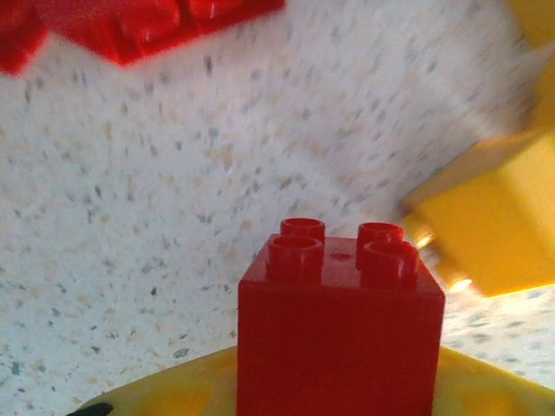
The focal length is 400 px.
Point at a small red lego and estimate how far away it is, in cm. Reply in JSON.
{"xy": [340, 319], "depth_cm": 6.2}
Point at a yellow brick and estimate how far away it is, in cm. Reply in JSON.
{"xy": [505, 216], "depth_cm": 8.7}
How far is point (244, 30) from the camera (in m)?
0.10
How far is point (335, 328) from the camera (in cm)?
6.2
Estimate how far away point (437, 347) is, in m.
0.06
